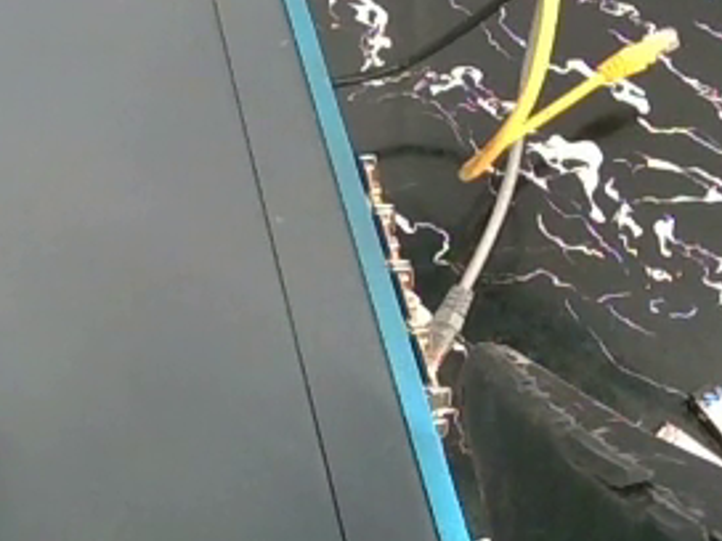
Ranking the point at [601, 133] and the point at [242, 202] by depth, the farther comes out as the point at [601, 133].
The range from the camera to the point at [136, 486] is 185 millimetres.
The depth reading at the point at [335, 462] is 185 millimetres.
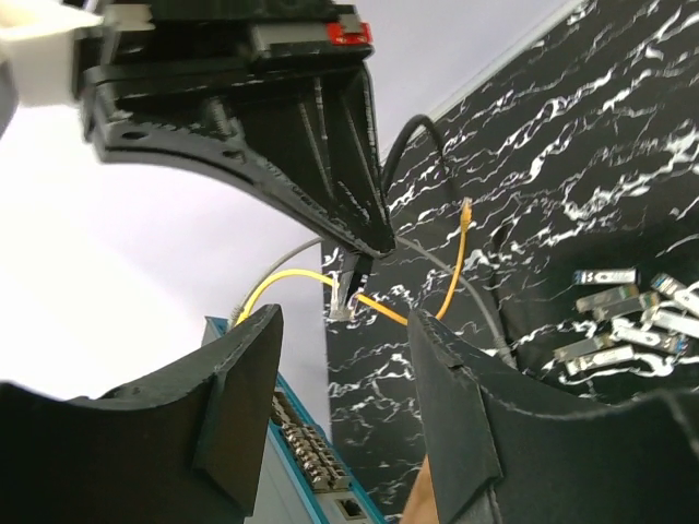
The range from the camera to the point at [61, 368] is 537 millimetres.
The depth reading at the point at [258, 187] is 171 millimetres.
